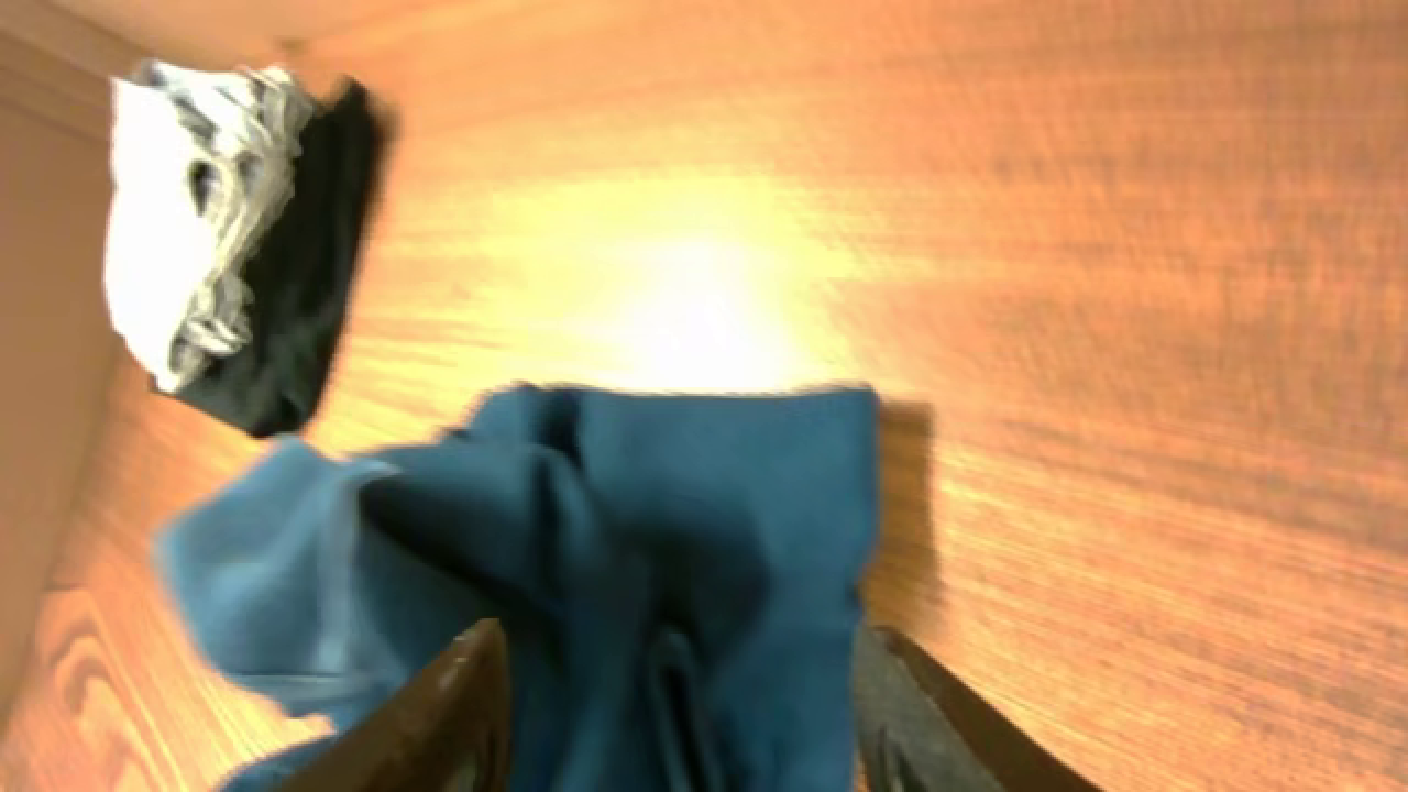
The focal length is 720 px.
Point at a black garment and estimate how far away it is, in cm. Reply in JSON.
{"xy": [256, 388], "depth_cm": 48.1}
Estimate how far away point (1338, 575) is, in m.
0.174
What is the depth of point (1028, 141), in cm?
24.0
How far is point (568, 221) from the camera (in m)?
0.373
